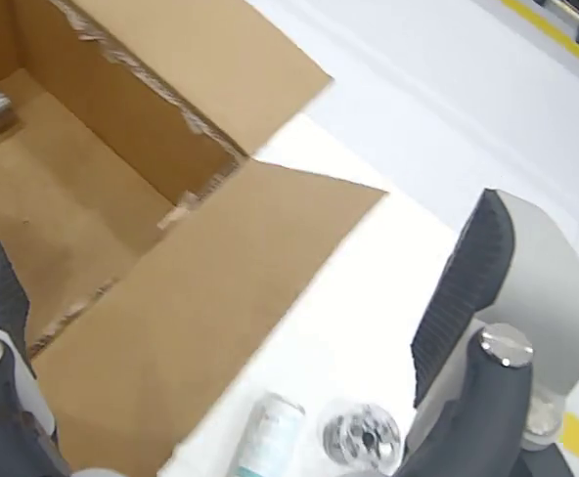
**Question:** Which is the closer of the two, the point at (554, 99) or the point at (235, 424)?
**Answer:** point at (235, 424)

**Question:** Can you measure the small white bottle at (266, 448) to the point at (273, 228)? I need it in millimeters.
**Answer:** 217

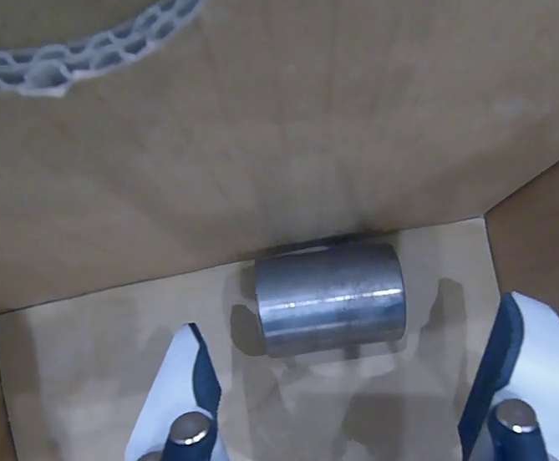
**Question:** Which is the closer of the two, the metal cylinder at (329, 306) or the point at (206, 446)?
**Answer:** point at (206, 446)

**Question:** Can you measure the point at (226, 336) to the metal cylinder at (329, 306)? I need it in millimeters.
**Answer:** 55

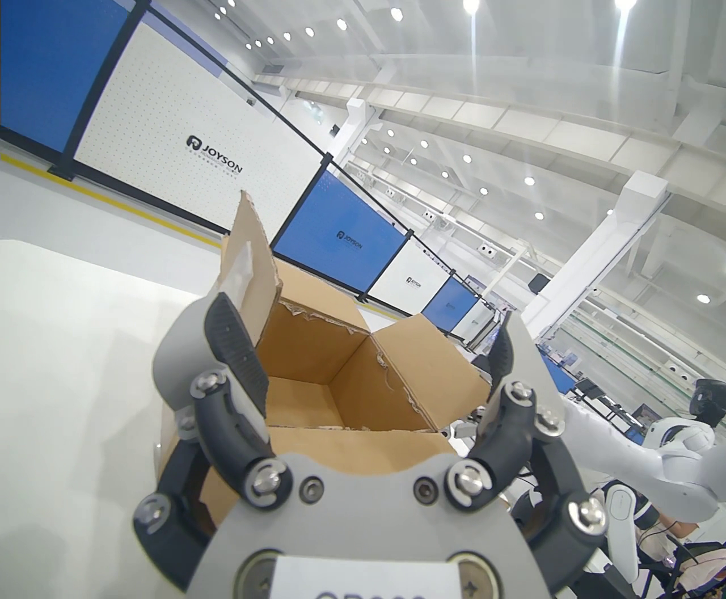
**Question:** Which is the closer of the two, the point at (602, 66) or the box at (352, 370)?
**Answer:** box at (352, 370)

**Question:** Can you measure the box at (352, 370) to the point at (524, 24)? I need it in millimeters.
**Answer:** 5936

